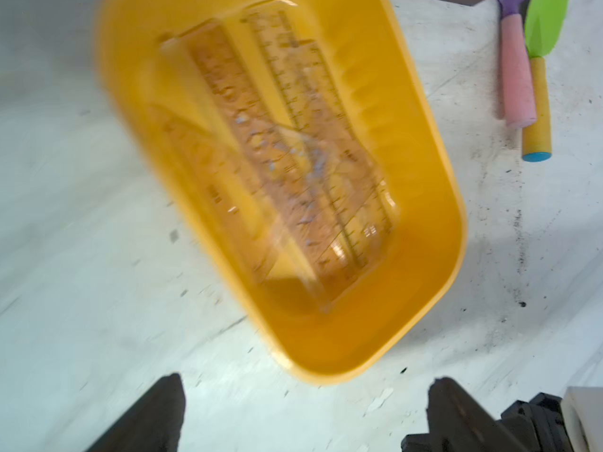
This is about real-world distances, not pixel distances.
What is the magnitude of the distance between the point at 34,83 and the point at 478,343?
0.438 m

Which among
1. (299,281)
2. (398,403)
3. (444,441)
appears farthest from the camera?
(398,403)

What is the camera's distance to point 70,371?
0.211 metres

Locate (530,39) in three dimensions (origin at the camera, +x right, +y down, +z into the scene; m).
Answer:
(0.240, -0.183, 0.320)

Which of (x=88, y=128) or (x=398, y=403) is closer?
(x=88, y=128)

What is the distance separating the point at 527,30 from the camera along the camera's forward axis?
31.6 cm

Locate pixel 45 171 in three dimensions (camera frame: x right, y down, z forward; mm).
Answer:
(-152, -31, 194)

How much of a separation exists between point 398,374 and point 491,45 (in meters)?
0.325

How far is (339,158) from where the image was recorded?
10.32 inches

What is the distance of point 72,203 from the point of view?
0.658 ft

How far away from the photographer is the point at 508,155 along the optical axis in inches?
13.42

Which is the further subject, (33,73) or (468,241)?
(468,241)

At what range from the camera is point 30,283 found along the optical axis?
7.77 inches

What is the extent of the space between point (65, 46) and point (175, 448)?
0.213 metres

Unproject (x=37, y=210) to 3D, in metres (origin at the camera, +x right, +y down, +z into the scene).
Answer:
(-0.157, -0.009, 0.194)

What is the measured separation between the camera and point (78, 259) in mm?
205

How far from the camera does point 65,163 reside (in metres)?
0.197

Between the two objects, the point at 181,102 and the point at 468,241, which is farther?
the point at 468,241

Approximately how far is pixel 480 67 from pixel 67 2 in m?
0.344

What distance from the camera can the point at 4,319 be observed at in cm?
19.5

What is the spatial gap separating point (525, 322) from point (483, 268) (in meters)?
0.106

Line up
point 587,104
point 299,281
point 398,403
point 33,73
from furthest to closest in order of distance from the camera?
point 587,104, point 398,403, point 299,281, point 33,73

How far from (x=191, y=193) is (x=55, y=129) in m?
0.084
